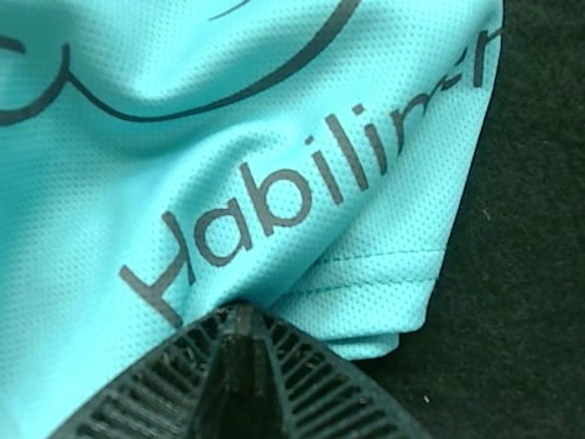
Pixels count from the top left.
(1) What's the depth of point (76,16) in this frame (mm)?
Solution: 123 millimetres
(2) Estimate how far from the lens the crumpled turquoise shirt at (184,127) is. Answer in mm.
Solution: 135 millimetres
(3) Is the camera more than 180 millimetres away from point (217,153)?
Solution: no
